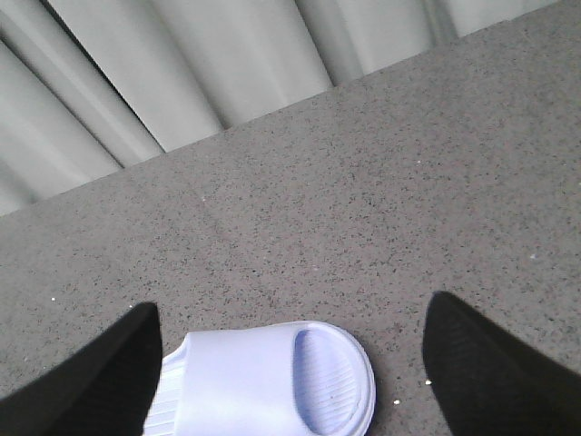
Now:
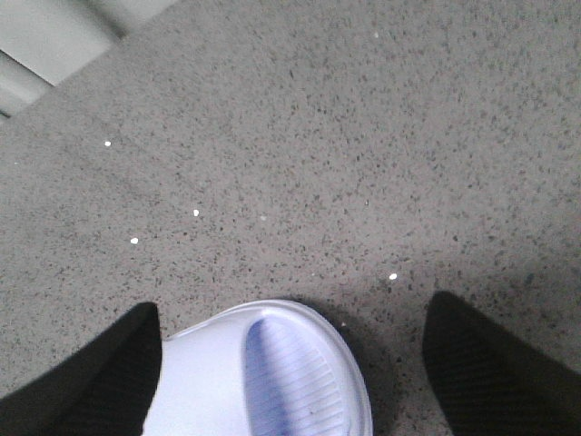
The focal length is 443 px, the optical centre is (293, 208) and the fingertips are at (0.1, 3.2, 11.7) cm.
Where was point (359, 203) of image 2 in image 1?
[388, 270]
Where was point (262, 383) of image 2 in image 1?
[299, 376]
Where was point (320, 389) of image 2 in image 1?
[341, 381]
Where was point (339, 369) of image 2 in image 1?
[358, 368]
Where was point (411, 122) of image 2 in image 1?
[434, 223]
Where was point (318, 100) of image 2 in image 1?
[370, 197]
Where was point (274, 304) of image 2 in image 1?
[318, 322]
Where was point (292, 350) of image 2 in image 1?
[325, 355]
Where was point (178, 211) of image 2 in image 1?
[251, 254]
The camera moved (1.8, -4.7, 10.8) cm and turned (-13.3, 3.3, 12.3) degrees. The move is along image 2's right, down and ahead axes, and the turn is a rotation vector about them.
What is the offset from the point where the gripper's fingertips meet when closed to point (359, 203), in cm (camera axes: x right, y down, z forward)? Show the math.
In image 1: (388, 270)
Lens distortion: small
Without the rotation = (388, 270) rotated by (13.3, -3.3, -12.3) degrees = (362, 149)
Shift in y = 149 - 203 = -54 px
Pixels from centre = 149 - 208 = -59 px
Depth = (focal length × move down - pixels from centre × move ahead) / shift = (443 × (-4.7) - (-59) × 10.8) / (-54) = (-2082.1 - (-637.2)) / (-54) = -1444.9 / (-54) = 26.8 cm
Right of the camera = (x - centre x) × depth / focal length = (359 - 293) × 26.8 / 443 = 4.0 cm
Down from the camera = (y - centre y) × depth / focal length = (203 - 208) × 26.8 / 443 = -0.3 cm
Offset = (right, down, depth) - fingertips = (4.0, -0.3, 26.8) - (0.1, 3.2, 11.7) = (3.9, -3.5, 15.1) cm
Is that point where the fingertips would close? no
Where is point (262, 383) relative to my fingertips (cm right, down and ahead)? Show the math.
In image 1: (299, 376)
Lens distortion: small
Without the rotation = (299, 376) rotated by (13.3, -3.3, -12.3) degrees = (297, 265)
Shift in y = 265 - 383 = -118 px
Pixels from centre = 265 - 208 = 57 px
Depth = (focal length × move down - pixels from centre × move ahead) / shift = (443 × (-4.7) - 57 × 10.8) / (-118) = (-2082.1 - 615.6) / (-118) = -2697.7 / (-118) = 22.9 cm
Right of the camera = (x - centre x) × depth / focal length = (262 - 293) × 22.9 / 443 = -1.6 cm
Down from the camera = (y - centre y) × depth / focal length = (383 - 208) × 22.9 / 443 = 9.0 cm
Offset = (right, down, depth) - fingertips = (-1.6, 9.0, 22.9) - (0.1, 3.2, 11.7) = (-1.7, 5.8, 11.2) cm
Is that point where the fingertips would close? no
